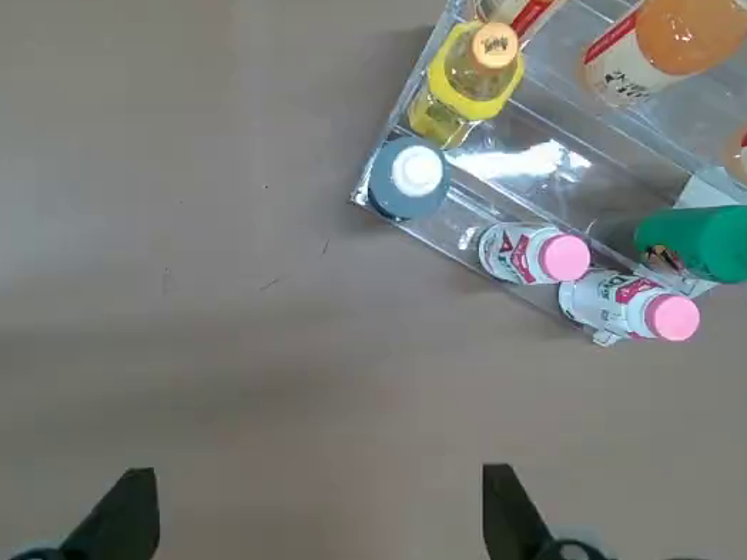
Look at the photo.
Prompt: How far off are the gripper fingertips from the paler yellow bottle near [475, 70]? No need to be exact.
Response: about 28 cm

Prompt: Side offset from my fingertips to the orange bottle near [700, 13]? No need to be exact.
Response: 20 cm right

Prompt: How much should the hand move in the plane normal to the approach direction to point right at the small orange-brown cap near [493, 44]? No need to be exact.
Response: 9 cm right / 17 cm up

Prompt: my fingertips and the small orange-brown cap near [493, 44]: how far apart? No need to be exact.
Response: about 28 cm

